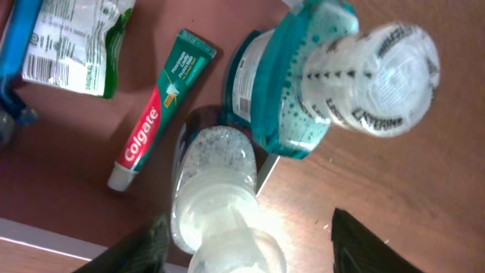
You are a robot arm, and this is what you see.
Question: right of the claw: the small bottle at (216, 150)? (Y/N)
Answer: N

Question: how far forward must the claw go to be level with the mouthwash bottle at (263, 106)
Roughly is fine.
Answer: Around 4cm forward.

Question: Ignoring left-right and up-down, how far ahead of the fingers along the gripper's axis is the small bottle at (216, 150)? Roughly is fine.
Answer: Approx. 5cm.

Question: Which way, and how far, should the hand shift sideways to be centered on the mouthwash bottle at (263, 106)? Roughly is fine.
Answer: Approximately 1cm to the right.

